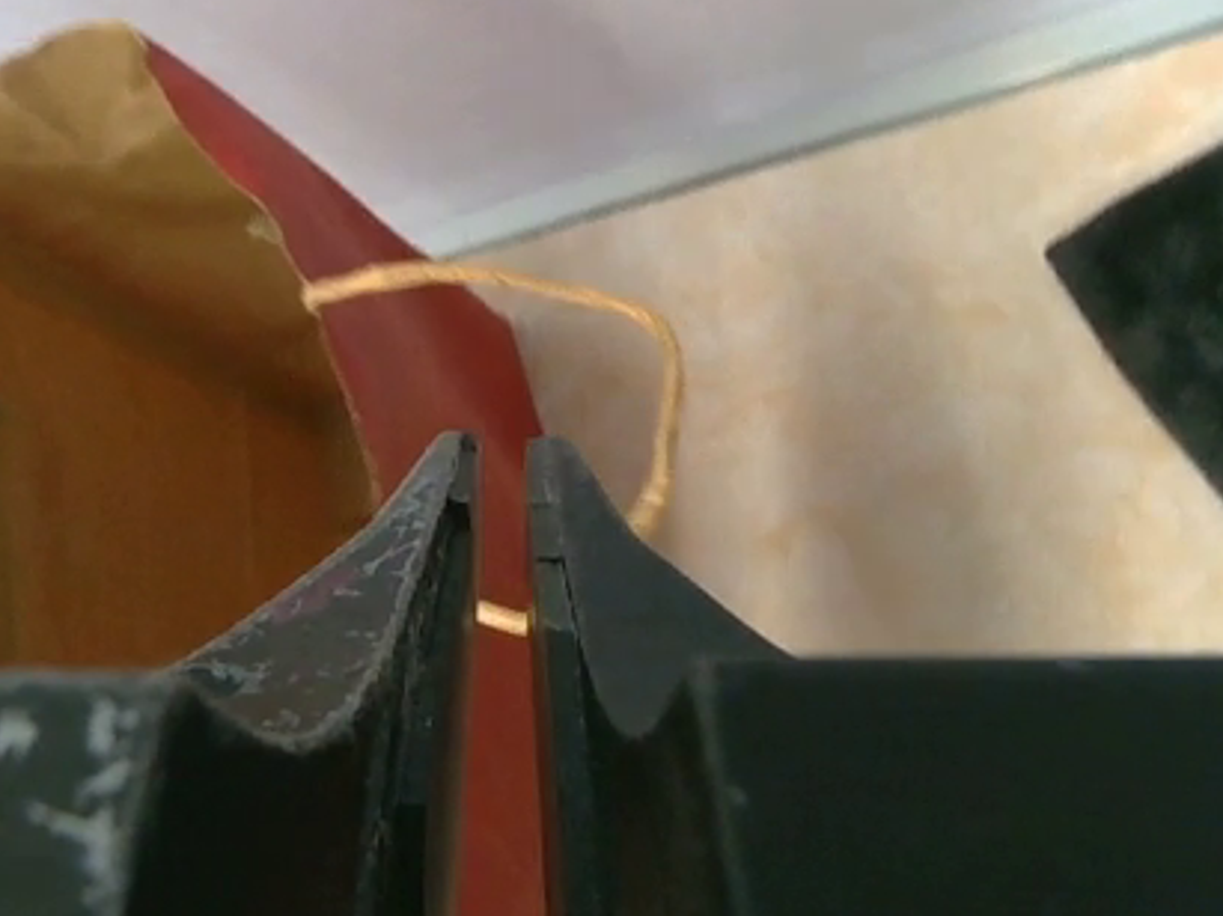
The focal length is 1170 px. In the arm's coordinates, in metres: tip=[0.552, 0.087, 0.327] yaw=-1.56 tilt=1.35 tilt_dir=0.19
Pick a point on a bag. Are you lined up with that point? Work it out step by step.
Bag: at (153, 441)
Going straight down, the gripper lands at: (1093, 657)
Error right in the picture ≈ -0.276 m
Error up in the picture ≈ 0.082 m
Picture right, in the arm's axes = (cos(yaw), sin(yaw)) = (cos(-1.56), sin(-1.56)) = (0.011, -1.000)
Picture up, in the arm's axes = (-sin(yaw), cos(yaw)) = (1.000, 0.011)
Move = error right × picture right + error up × picture up = -0.276 × (0.011, -1.000) + 0.082 × (1.000, 0.011) = (0.079, 0.277) m
Goal = tip + move = (0.552, 0.087) + (0.079, 0.277) = (0.631, 0.364) m
Length of the move = √(0.079² + 0.277²) = 0.288 m
Lined up (within 0.02 m)? 0.288 ≥ 0.02, so no
